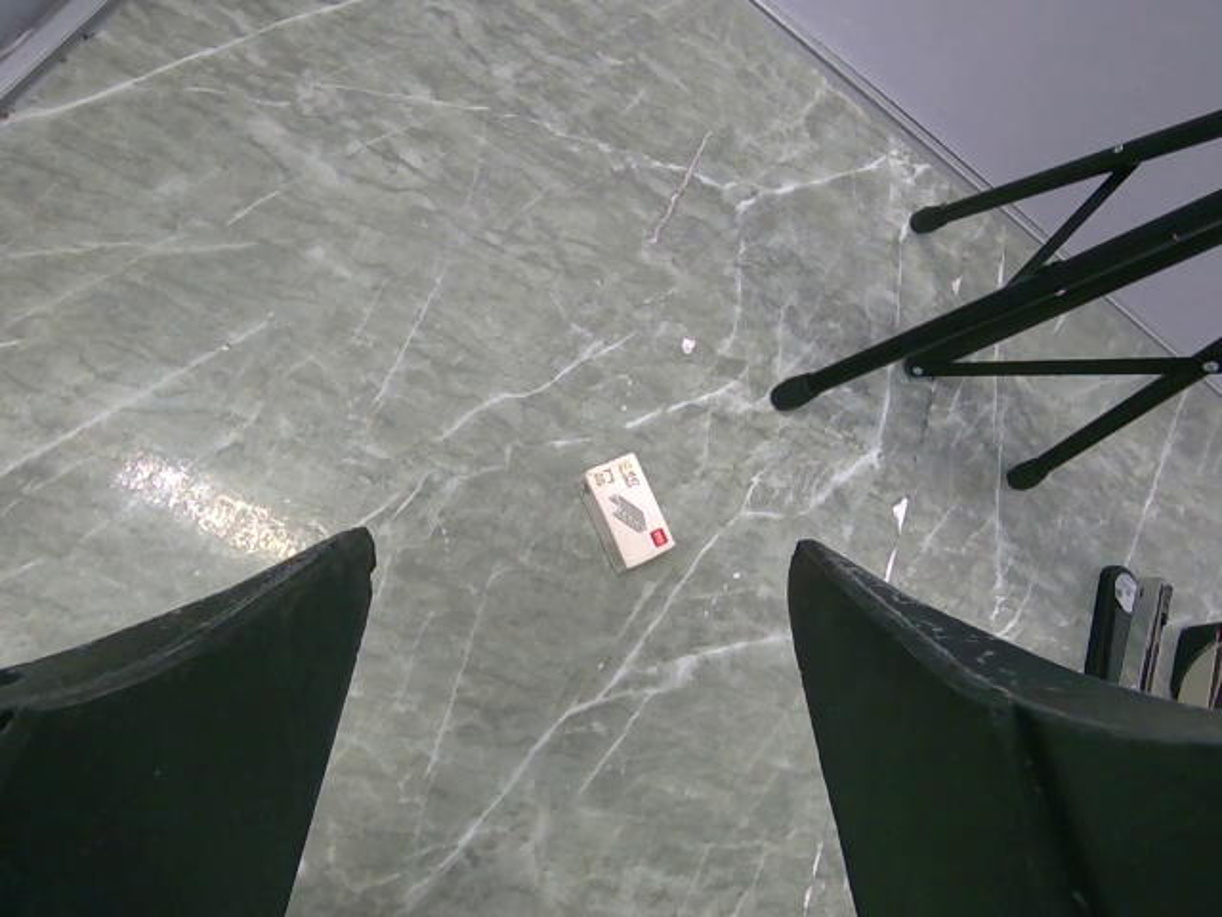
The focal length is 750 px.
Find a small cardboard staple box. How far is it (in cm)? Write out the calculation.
Position in the image: (621, 505)
Opposite edges: (603, 465), (646, 561)
Apparent size = √((646 − 603)² + (561 − 465)²) = 105 px
True size ≈ 5.3 cm
Distance = focal length × true size ÷ apparent size = 750 × 5.3 ÷ 105 = 37.9 cm
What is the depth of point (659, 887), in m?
0.355
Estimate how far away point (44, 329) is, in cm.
30.4
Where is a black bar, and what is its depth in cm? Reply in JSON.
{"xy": [1165, 138], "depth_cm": 34.3}
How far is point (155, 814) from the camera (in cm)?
8.0
